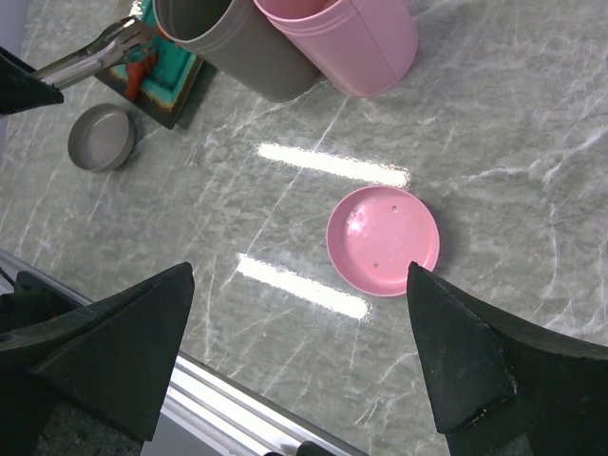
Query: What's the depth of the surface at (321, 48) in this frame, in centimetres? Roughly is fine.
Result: Estimated at 31 cm.
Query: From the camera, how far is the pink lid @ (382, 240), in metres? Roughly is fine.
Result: 0.39 m, roughly.
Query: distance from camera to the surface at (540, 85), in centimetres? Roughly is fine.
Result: 34 cm or so.
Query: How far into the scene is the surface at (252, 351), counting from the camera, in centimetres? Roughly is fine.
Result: Roughly 46 cm.
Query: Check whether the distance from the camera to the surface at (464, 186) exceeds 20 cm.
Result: Yes.
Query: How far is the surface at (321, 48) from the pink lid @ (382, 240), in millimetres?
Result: Roughly 191 mm.
